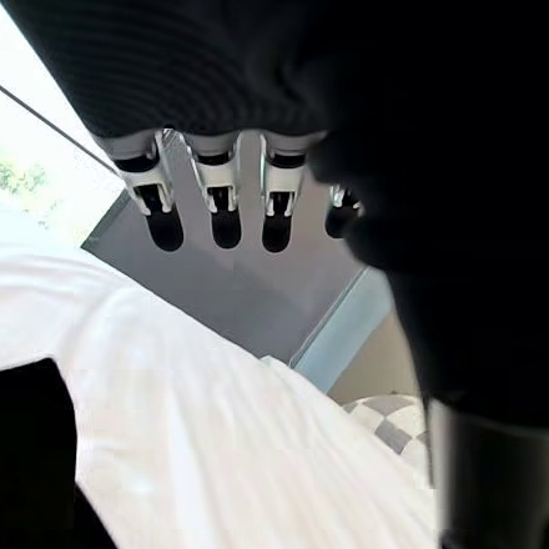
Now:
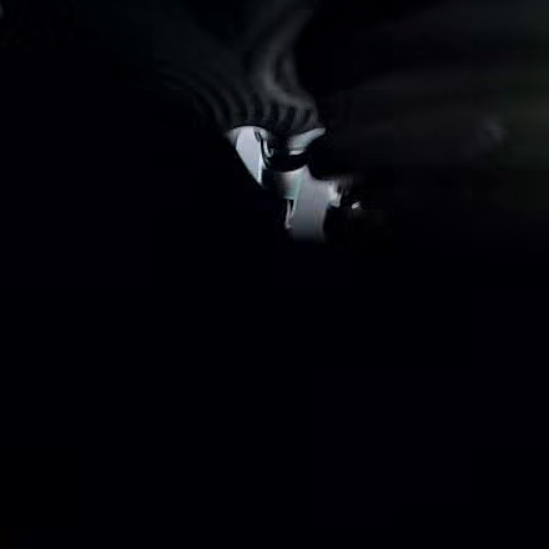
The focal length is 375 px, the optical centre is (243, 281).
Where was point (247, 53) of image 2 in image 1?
moved
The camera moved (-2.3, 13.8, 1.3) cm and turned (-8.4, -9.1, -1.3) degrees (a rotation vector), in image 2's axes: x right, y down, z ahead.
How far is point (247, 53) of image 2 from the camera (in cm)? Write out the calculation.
Match in image 1: it moved, so can't triangulate
Depth by eye ≈ 6.3 cm
